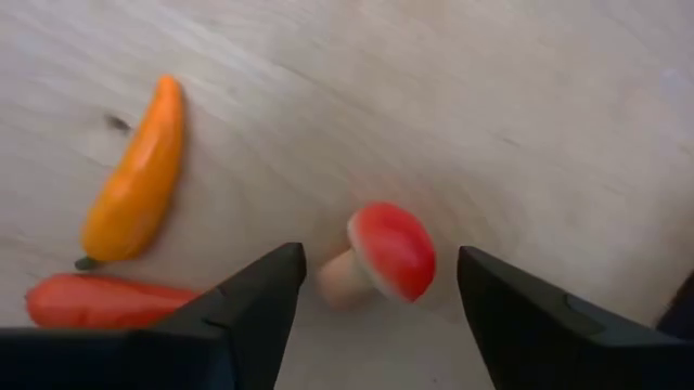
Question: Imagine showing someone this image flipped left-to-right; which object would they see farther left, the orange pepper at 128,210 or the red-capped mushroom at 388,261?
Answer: the red-capped mushroom

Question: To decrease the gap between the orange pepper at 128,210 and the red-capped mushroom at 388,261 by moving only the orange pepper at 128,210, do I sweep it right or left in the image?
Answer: right

